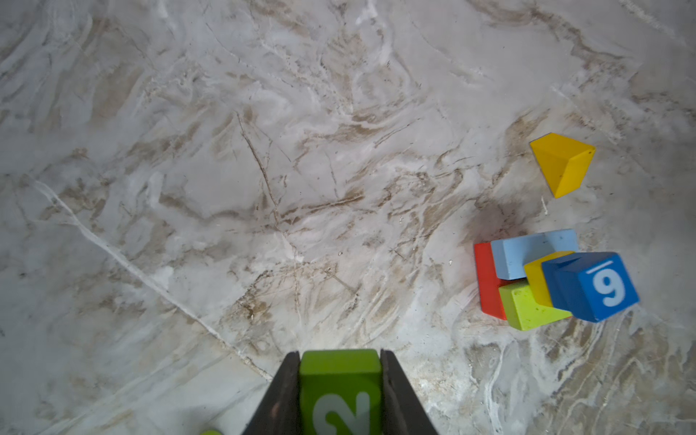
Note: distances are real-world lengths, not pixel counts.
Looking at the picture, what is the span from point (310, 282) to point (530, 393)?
0.223 m

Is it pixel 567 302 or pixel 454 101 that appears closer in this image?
pixel 567 302

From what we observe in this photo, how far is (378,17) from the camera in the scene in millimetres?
250

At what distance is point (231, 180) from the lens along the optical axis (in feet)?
0.737

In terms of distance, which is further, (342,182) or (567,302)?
(342,182)

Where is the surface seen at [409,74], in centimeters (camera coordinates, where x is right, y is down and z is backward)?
(6.5, -14.4, -24.6)

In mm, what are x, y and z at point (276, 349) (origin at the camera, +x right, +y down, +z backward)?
(-59, 99, -214)

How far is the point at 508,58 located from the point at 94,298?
44.5cm

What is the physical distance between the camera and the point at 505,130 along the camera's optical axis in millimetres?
247

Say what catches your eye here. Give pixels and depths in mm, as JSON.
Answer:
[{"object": "green cube", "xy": [339, 391], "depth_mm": 83}]

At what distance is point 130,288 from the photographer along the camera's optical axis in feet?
0.691

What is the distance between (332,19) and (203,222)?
0.224 metres

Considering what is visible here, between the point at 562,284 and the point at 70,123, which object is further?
the point at 70,123

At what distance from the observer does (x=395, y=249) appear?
228mm

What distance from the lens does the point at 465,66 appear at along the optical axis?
0.823 feet

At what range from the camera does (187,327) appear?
211 millimetres

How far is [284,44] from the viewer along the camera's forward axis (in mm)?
240

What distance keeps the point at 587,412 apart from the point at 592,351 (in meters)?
0.052
